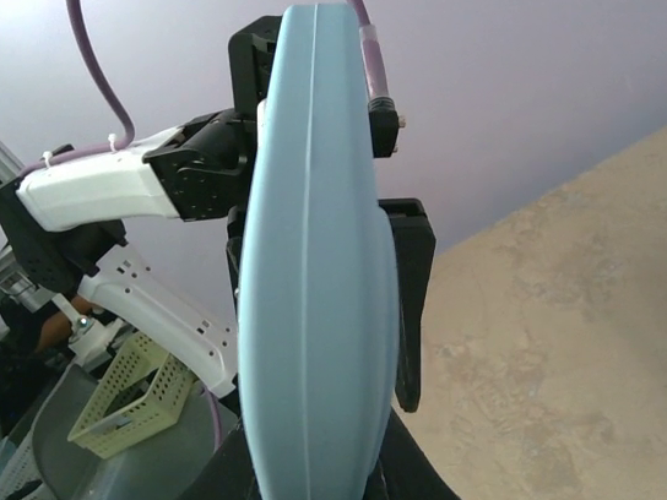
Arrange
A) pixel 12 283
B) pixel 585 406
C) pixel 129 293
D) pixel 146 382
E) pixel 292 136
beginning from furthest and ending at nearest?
1. pixel 146 382
2. pixel 12 283
3. pixel 129 293
4. pixel 585 406
5. pixel 292 136

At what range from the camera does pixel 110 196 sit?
0.38 metres

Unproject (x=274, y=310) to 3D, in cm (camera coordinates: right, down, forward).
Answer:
(-0.7, 0.7, 5.2)

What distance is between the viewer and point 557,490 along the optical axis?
1.283ft

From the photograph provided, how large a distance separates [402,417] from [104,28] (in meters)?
0.65

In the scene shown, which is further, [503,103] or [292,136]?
[503,103]

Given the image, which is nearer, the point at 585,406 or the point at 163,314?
the point at 585,406

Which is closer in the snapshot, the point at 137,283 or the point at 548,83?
the point at 137,283

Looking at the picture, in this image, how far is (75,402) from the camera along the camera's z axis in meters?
0.98

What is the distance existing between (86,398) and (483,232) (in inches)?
34.08

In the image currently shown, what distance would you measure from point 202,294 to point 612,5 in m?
0.77

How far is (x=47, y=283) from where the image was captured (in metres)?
0.47

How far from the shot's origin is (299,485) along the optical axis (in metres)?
0.05

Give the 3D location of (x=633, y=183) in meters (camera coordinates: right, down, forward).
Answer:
(0.389, -0.087, 0.630)

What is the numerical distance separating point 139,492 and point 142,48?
2.221ft

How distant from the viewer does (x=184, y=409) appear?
865 millimetres

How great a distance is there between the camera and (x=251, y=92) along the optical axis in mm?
283

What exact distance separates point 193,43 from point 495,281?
53.4cm

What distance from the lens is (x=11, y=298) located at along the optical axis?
2.977 feet

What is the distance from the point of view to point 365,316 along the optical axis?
0.176 feet

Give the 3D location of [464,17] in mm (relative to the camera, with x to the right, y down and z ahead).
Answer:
(180, -321, 663)

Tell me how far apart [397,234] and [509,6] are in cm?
58.3

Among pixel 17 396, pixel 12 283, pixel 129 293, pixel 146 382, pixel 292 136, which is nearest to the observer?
pixel 292 136
